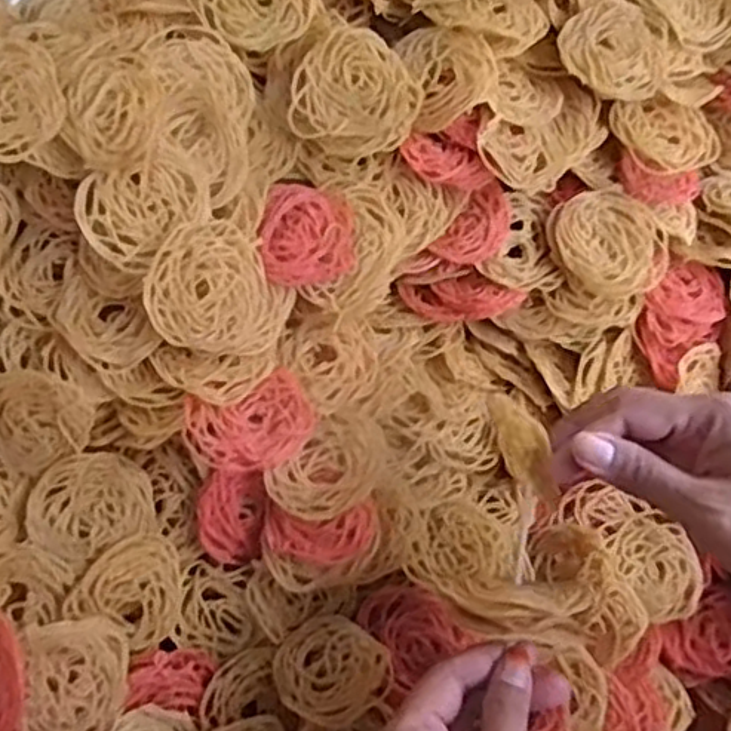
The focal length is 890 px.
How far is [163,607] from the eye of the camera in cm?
45.7

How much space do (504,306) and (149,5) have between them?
253 mm

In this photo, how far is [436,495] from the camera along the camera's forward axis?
501 mm

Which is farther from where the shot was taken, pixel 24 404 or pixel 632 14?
pixel 632 14

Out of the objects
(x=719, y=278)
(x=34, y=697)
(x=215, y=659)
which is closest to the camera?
(x=34, y=697)

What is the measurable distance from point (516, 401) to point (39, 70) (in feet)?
1.03

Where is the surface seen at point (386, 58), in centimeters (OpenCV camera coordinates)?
(1.1, -16.1, 45.7)

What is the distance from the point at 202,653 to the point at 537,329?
25.6cm

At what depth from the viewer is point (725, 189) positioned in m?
0.56

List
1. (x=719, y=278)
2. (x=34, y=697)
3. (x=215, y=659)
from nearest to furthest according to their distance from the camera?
(x=34, y=697), (x=215, y=659), (x=719, y=278)

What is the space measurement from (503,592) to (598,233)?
0.724 feet

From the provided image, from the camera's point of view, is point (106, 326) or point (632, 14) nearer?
point (106, 326)

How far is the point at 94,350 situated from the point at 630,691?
13.20 inches

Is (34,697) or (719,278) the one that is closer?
(34,697)

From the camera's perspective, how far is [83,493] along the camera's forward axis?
450 millimetres

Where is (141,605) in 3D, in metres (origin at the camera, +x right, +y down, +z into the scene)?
(-0.113, 0.121, 0.453)

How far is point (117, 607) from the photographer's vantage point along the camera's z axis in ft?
1.47

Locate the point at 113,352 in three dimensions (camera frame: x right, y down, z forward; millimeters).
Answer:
(-125, -7, 437)

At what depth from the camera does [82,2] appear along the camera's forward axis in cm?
47.8

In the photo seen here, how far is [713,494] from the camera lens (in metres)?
0.36

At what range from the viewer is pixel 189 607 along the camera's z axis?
467mm

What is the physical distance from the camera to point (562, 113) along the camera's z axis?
19.85 inches

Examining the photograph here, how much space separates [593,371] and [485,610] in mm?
183
